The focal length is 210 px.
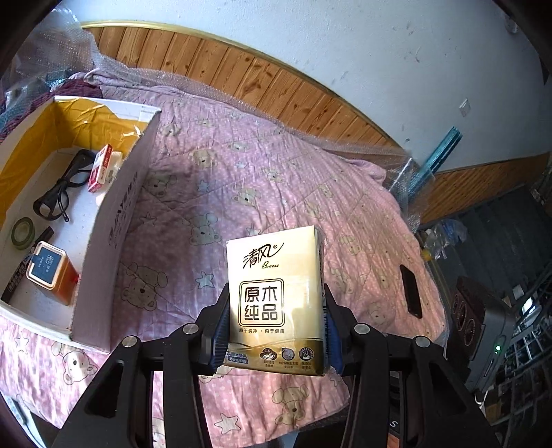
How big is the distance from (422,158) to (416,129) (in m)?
0.232

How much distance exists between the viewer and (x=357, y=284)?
0.419 meters

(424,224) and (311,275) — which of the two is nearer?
(311,275)

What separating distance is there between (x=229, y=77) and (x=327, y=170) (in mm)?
469

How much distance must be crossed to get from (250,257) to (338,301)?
1.004ft

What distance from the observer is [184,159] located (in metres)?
0.378

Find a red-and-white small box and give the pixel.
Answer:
[102, 167]

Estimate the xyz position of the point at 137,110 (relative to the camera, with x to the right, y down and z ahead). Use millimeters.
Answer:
(-205, -183, 225)

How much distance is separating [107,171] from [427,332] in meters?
0.855

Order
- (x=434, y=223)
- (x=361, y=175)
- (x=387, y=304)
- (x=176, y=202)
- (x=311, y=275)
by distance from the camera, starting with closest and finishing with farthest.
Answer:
(x=311, y=275) < (x=176, y=202) < (x=387, y=304) < (x=361, y=175) < (x=434, y=223)

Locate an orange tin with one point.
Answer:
(52, 272)

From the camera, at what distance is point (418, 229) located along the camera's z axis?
1.581m

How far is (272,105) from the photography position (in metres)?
0.655

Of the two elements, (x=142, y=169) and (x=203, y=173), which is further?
(x=203, y=173)

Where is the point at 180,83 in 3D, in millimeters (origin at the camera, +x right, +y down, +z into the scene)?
(-302, -479, 499)

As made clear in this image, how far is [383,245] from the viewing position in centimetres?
59.6

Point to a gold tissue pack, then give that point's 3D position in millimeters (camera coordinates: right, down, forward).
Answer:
(276, 300), at (0, 31, 94)

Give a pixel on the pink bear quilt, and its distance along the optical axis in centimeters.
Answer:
[276, 193], 45.9 centimeters

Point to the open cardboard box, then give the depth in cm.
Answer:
(114,221), 16.1 cm

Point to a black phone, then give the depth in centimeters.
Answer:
(411,291), 52.7 centimeters

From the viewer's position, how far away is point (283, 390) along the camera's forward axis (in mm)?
214

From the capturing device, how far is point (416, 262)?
68.2cm

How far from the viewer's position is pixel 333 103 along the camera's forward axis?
0.671 meters
